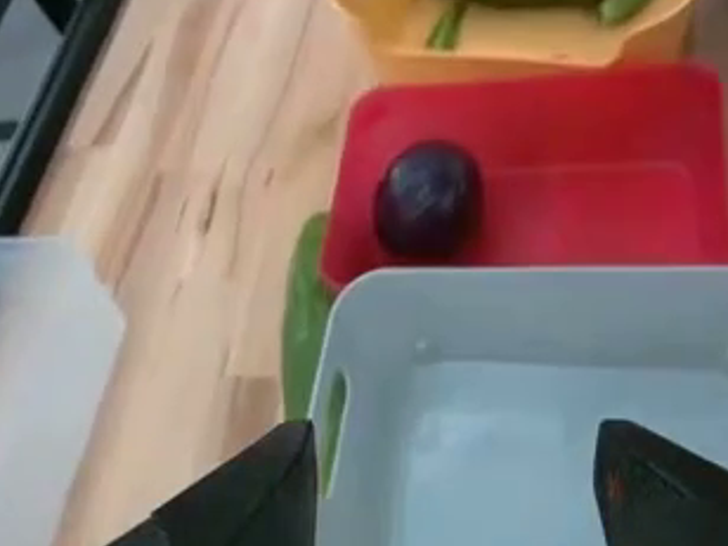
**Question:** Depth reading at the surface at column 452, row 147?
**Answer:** 399 millimetres

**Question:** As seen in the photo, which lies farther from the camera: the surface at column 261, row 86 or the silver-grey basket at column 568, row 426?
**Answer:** the surface at column 261, row 86

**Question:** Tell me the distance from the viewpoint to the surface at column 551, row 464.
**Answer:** 349 millimetres

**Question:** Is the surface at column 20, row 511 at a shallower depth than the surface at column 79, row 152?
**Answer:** yep

